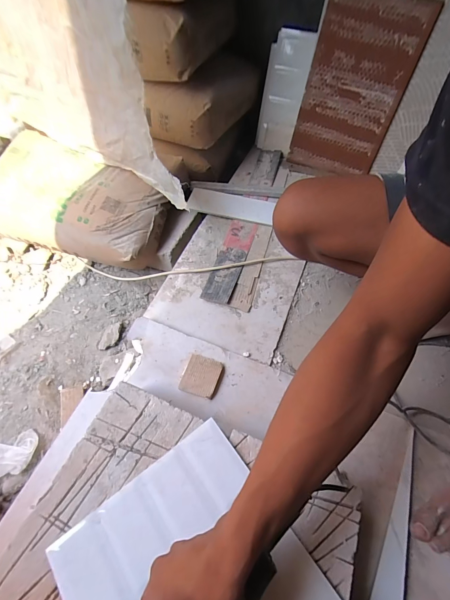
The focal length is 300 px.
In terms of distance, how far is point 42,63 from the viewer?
70.5 cm

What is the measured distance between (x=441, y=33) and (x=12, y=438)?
4.388 feet

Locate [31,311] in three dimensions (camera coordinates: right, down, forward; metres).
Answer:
(-0.544, 0.032, 0.843)

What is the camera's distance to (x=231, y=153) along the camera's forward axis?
94.4cm

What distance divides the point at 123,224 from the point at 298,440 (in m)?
0.650

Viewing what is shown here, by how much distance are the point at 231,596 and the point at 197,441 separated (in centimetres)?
19.2

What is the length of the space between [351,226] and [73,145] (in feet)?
2.654

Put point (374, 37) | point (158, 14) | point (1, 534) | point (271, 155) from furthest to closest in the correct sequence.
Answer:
point (271, 155) > point (374, 37) > point (158, 14) > point (1, 534)

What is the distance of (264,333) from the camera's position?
622 mm

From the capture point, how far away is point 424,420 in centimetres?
53.4

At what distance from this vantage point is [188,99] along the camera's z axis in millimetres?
756

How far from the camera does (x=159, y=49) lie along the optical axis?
0.686m

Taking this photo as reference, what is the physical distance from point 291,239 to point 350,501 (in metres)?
0.391

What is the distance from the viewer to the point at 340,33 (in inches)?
29.55

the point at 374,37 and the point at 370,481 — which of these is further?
the point at 374,37

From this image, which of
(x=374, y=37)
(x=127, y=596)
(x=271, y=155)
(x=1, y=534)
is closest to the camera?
(x=127, y=596)

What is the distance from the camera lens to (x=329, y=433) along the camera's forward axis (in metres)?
0.267

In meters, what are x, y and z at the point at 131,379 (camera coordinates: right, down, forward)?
(-0.173, 0.147, 0.554)

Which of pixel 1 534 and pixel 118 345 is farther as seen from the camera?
pixel 118 345

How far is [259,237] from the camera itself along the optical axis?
778mm

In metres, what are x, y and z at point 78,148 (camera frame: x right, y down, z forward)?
(-0.412, -0.428, 0.844)

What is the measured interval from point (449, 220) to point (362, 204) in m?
0.253

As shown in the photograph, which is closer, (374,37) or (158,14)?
(158,14)
